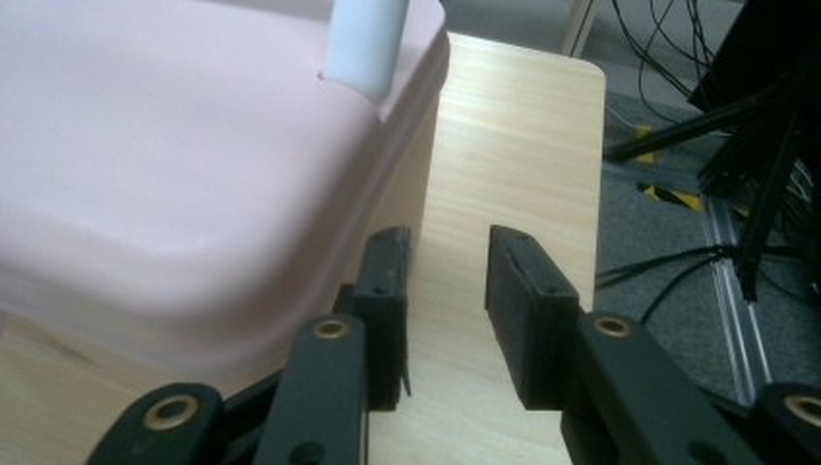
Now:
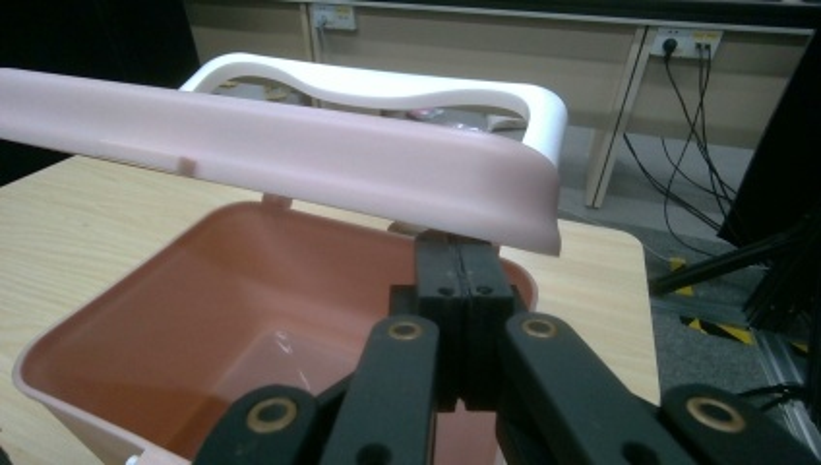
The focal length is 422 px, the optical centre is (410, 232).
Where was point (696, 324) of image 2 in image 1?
[650, 191]
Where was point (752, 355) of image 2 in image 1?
[697, 219]
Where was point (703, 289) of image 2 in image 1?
[664, 157]
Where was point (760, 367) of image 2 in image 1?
[701, 230]
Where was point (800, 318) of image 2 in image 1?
[748, 184]
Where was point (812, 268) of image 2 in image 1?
[772, 133]
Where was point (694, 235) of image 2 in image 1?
[664, 102]
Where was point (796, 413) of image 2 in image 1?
[725, 270]
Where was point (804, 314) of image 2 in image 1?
[752, 181]
